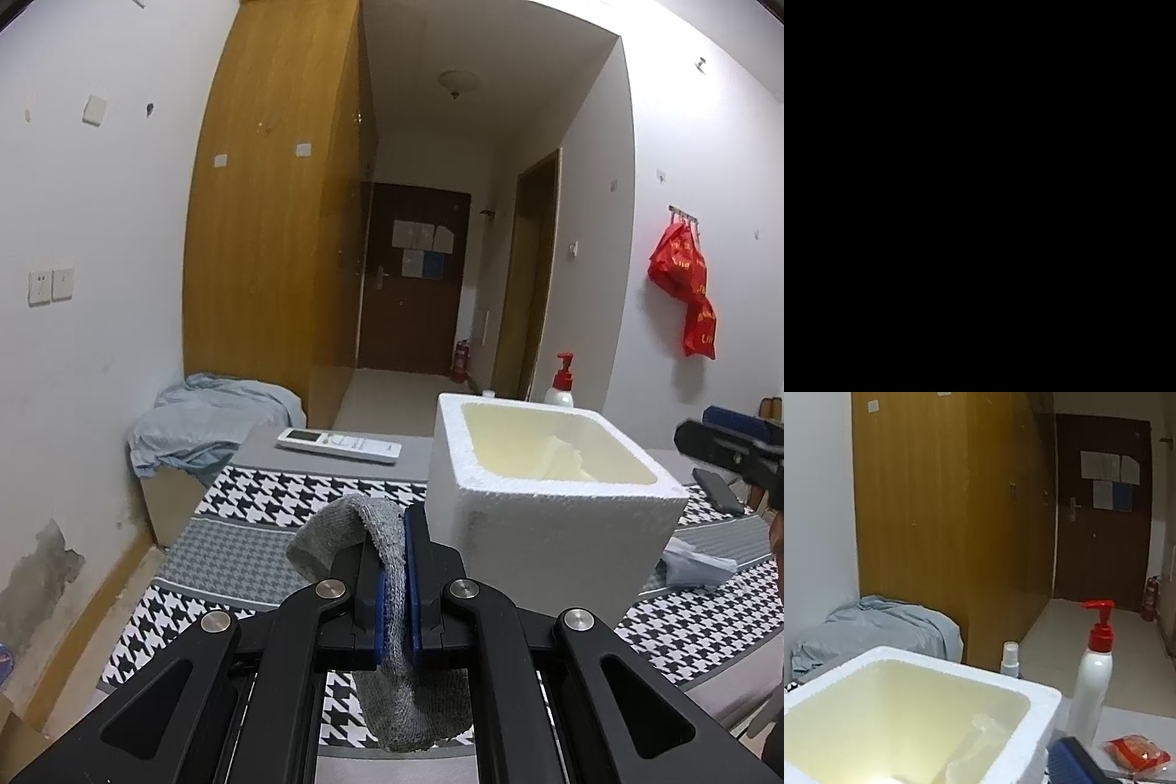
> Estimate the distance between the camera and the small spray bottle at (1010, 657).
About 41.8 centimeters
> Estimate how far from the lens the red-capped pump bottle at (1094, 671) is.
About 35.5 centimeters
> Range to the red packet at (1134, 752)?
About 37.9 centimeters
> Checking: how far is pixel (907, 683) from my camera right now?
About 28.8 centimeters
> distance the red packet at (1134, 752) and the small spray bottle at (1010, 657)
About 20.4 centimeters
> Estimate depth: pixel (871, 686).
About 28.4 centimeters
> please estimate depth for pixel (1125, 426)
About 327.1 centimeters
